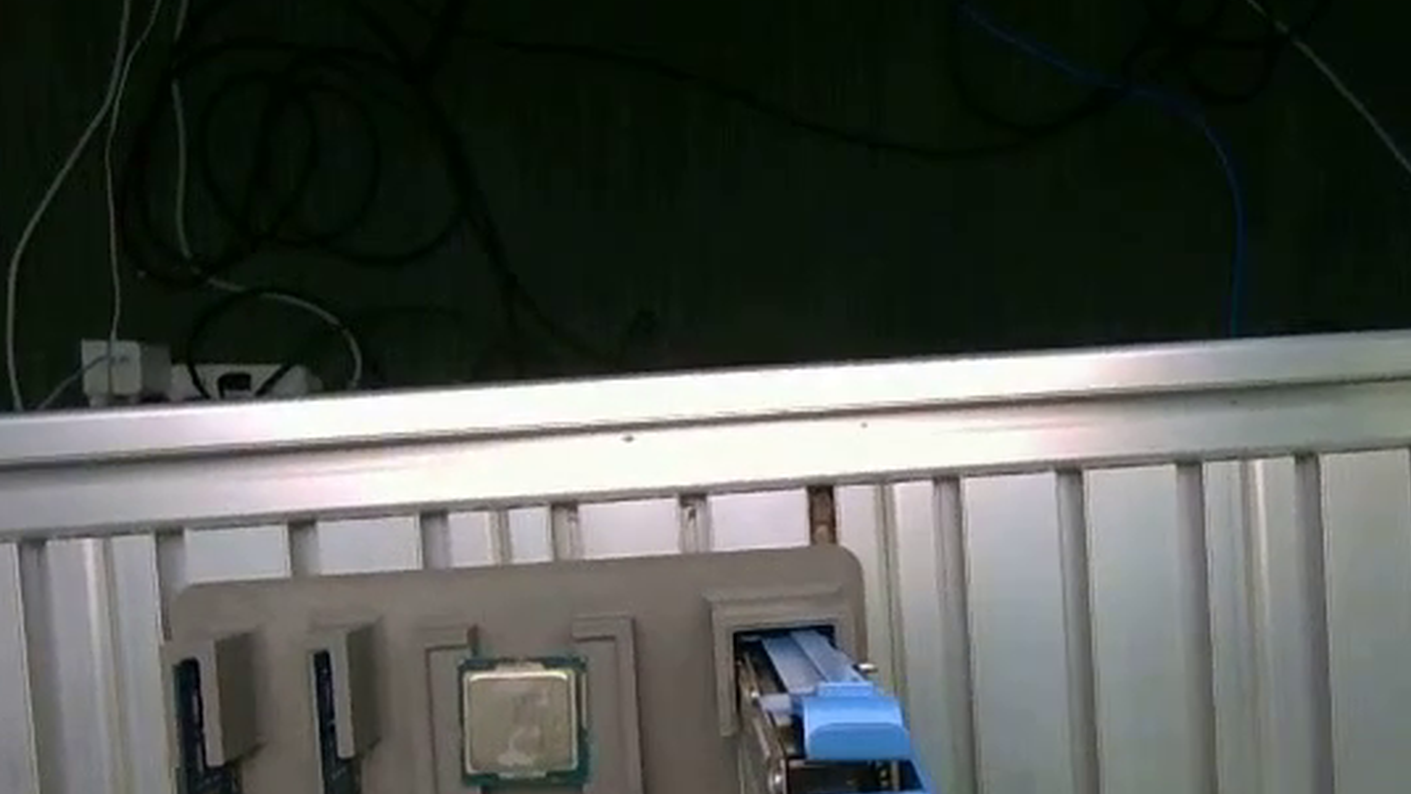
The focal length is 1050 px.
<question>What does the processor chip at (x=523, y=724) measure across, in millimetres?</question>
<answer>around 35mm</answer>
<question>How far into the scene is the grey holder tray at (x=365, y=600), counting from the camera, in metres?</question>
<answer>around 0.31m</answer>
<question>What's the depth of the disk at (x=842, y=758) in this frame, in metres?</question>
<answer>around 0.17m</answer>
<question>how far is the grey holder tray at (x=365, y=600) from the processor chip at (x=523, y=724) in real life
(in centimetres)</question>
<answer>around 6cm</answer>
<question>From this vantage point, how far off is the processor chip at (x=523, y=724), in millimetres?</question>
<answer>around 301mm</answer>
